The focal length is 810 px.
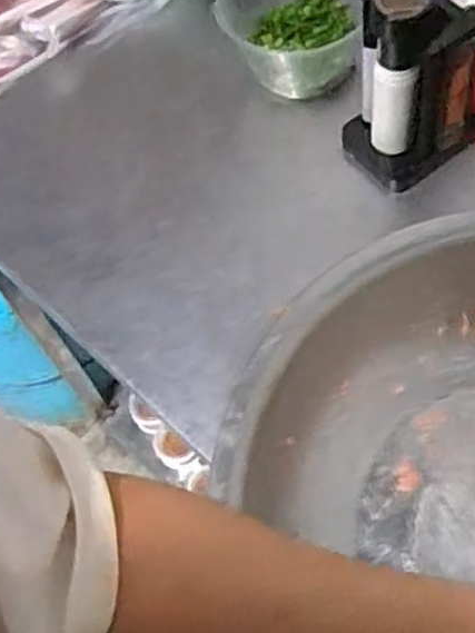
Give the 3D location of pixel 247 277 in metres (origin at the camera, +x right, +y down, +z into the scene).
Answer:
(0.009, -0.032, 0.646)

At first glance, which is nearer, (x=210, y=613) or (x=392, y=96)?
(x=210, y=613)

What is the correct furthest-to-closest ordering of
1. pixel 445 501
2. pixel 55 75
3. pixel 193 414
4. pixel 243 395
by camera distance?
pixel 55 75
pixel 193 414
pixel 445 501
pixel 243 395

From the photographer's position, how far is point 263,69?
0.691 metres

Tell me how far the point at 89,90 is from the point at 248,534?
54.0 centimetres

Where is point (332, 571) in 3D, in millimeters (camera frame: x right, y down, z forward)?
(41, 108, 352)

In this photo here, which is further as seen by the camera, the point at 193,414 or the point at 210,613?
the point at 193,414

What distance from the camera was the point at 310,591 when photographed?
13.57 inches

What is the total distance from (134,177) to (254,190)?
11.2 centimetres

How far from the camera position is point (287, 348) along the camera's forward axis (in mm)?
496

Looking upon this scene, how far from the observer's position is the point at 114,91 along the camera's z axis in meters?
0.781

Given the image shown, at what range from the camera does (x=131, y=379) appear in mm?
632

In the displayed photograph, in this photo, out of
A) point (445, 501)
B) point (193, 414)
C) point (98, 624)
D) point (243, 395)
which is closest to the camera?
point (98, 624)

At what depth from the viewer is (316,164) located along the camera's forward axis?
0.700 m

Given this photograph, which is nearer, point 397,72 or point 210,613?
point 210,613

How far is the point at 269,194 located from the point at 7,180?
9.31 inches

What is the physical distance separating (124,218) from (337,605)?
0.438 meters

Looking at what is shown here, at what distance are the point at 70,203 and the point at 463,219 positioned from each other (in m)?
0.355

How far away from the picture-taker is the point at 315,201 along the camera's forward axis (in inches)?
26.66

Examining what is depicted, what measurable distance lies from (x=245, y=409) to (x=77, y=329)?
8.34 inches

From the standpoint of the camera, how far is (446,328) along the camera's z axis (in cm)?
56.5

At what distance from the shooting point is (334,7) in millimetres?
712

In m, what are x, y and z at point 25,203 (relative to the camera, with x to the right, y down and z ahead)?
(-0.183, -0.100, 0.714)
